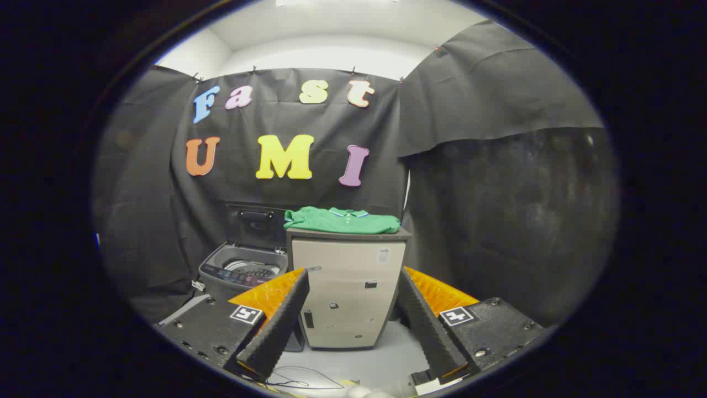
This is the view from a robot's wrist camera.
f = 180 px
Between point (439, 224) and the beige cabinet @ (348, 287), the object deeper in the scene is point (439, 224).
